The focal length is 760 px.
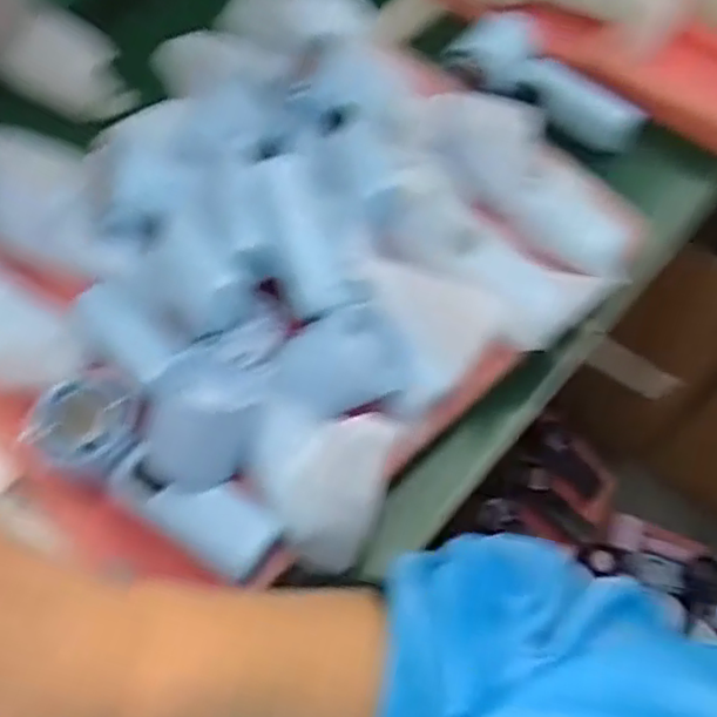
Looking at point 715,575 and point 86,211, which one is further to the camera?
point 715,575

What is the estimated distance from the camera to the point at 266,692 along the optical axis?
285 millimetres

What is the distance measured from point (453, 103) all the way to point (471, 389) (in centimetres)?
20.8

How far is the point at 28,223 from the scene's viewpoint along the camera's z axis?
1.604 feet

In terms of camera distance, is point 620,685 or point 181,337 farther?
point 181,337

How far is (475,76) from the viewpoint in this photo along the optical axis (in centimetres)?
62.3

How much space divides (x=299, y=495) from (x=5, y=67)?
0.435m

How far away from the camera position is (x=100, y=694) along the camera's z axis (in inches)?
10.17

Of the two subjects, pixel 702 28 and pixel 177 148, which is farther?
pixel 702 28

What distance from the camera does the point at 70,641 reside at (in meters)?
0.250

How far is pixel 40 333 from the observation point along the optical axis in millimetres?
472

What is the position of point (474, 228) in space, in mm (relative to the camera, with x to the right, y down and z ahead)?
(74, -83, 489)

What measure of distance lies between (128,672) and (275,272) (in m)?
0.247

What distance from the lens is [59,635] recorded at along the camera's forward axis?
248 mm

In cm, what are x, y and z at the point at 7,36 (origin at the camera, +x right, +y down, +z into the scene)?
(-27.7, -25.4, 60.1)

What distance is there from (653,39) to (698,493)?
0.845 meters

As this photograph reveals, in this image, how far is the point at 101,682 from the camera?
10.14 inches

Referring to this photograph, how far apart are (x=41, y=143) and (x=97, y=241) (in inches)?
3.14

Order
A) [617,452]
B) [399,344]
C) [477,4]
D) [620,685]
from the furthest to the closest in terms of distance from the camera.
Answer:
1. [617,452]
2. [477,4]
3. [399,344]
4. [620,685]

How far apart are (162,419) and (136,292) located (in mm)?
105

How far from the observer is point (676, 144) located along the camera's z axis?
643 mm

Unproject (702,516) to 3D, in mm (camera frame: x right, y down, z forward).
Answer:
(563, 260, 1257)

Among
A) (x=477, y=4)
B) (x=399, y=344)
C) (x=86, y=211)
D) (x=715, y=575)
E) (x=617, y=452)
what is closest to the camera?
(x=399, y=344)
